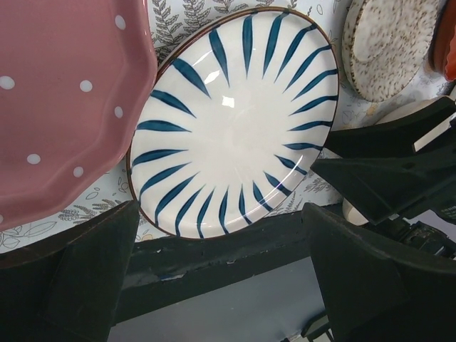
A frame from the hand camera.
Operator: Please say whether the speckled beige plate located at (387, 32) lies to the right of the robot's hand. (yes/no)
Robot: yes
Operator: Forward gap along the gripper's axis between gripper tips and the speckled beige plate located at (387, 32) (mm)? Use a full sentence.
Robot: Along the gripper's pointing direction, the speckled beige plate located at (387, 32) lies ahead of the fingertips by 194 mm.
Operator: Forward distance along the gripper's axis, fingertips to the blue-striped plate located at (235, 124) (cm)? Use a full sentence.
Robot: The forward offset of the blue-striped plate located at (235, 124) from the gripper's fingertips along the gripper's axis is 9.9 cm.
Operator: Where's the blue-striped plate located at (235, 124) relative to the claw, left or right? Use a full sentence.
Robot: To line up with the blue-striped plate located at (235, 124), the gripper must shift right.
